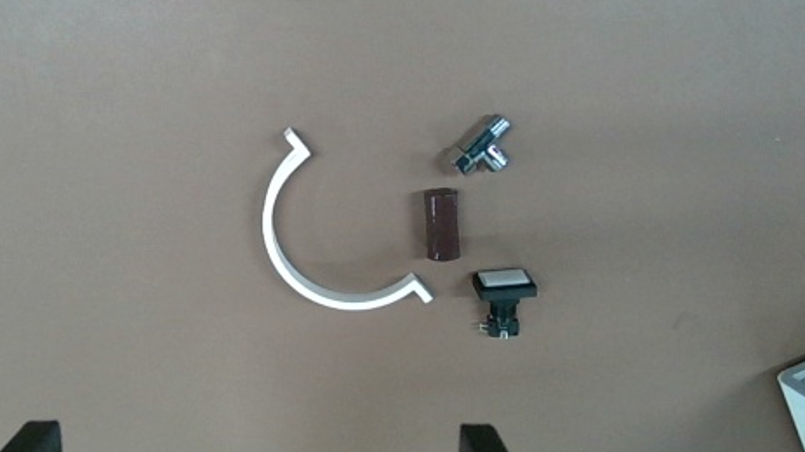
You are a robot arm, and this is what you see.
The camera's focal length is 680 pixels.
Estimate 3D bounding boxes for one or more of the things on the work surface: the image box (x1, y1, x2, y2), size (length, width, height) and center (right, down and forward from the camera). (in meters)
dark brown cylinder: [424, 188, 461, 261]; [0.063, 0.028, 0.024]; [0.033, -0.004, 0.616] m
black plastic mount: [471, 269, 537, 339]; [0.063, 0.050, 0.033]; [0.089, 0.072, 0.639] m
white curved plastic part: [263, 127, 433, 311]; [0.198, 0.091, 0.023]; [-0.071, 0.016, 0.607] m

